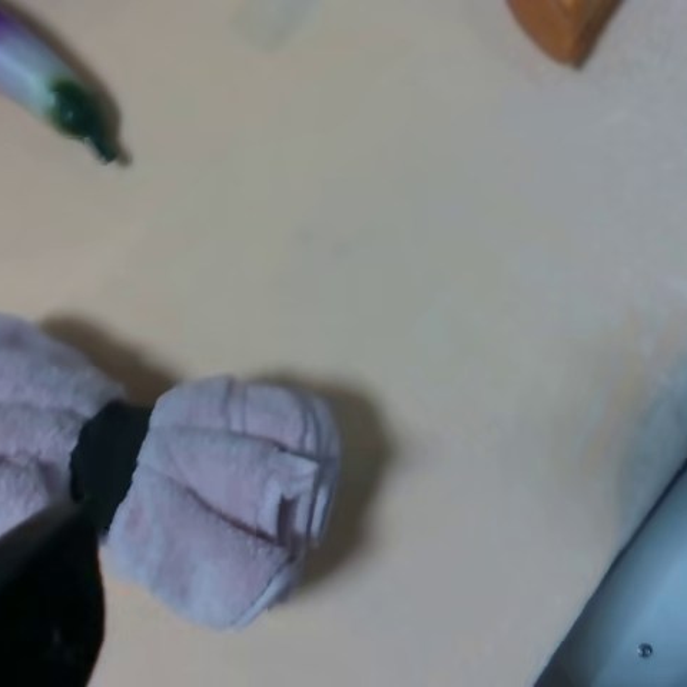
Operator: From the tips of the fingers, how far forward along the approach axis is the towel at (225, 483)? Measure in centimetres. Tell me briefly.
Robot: 19 cm ahead.
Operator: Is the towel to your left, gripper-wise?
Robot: yes
